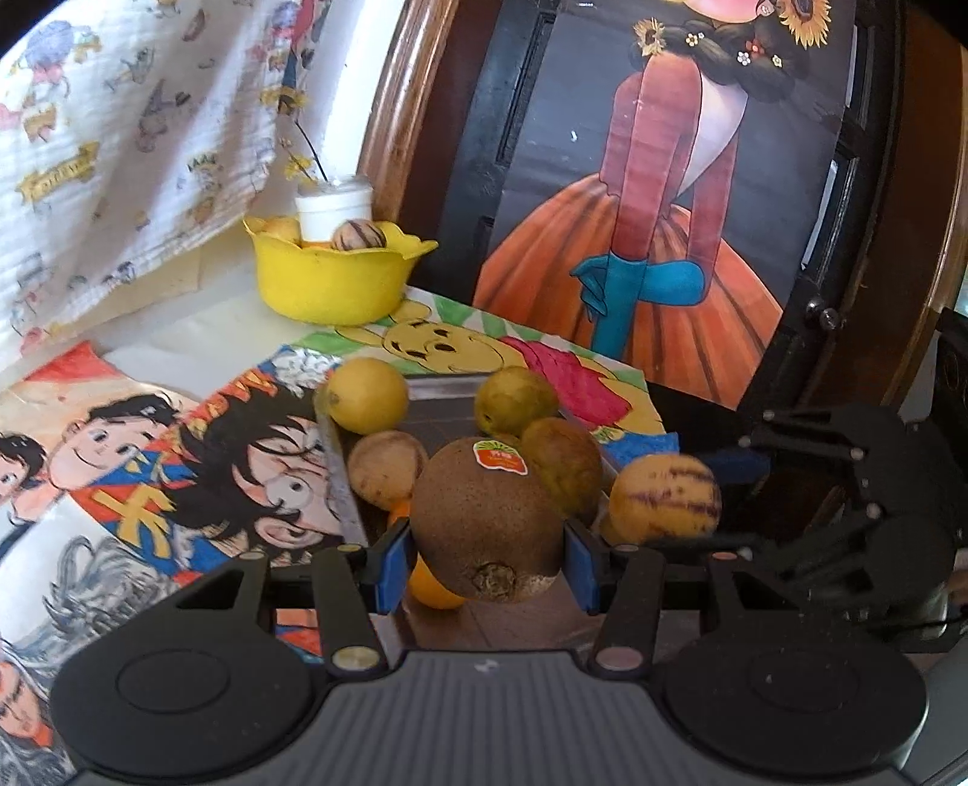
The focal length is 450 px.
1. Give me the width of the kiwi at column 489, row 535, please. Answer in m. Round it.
About 0.04 meters.
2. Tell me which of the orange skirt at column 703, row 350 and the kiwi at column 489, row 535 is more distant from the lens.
That would be the orange skirt.
